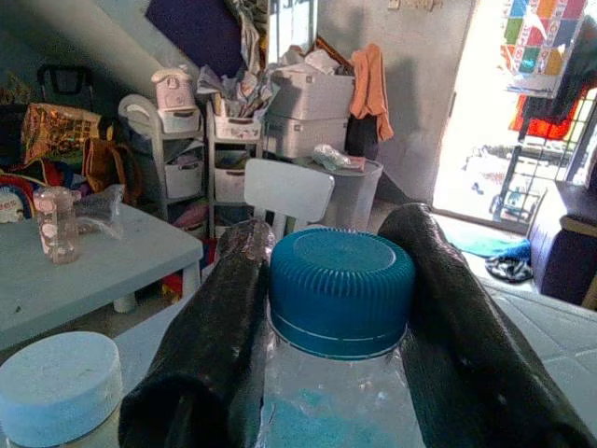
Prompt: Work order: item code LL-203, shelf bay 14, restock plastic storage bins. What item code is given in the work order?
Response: The item code in the work order is LL-203.

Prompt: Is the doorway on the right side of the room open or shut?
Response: Open

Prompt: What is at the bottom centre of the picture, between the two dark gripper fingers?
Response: It is a clear bottle with a ribbed blue cap.

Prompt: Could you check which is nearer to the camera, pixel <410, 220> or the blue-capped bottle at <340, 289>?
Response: The blue-capped bottle at <340, 289>.

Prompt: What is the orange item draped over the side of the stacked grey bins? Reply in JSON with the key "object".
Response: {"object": "cloth"}

